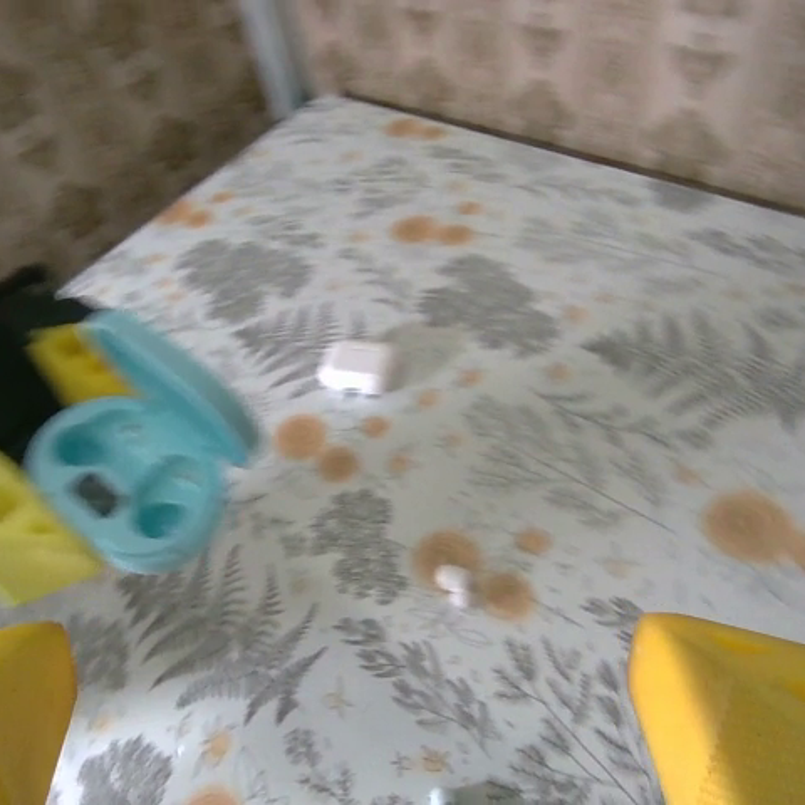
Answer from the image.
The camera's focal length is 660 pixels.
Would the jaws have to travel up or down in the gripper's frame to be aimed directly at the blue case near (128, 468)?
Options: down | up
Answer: down
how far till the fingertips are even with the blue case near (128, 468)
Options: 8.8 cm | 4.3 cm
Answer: 8.8 cm
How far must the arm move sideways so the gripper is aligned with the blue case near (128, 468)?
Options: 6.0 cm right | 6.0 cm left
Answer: 6.0 cm left
